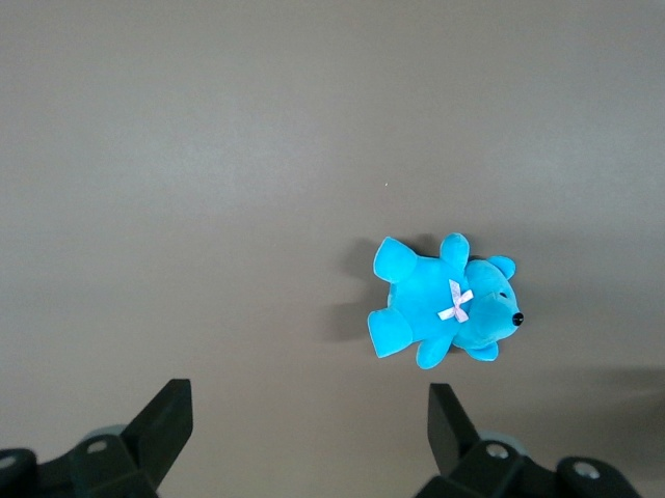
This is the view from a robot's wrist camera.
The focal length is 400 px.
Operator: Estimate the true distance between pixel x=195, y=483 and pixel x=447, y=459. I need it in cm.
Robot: About 63.2 centimeters.
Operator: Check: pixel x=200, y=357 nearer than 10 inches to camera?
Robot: No
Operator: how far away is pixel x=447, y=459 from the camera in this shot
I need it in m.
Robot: 0.117 meters or so.
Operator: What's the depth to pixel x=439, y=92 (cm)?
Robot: Around 51.1 centimeters.
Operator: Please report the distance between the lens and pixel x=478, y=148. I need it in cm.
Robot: Close to 52.0 centimeters.
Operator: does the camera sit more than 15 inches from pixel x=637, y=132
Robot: Yes
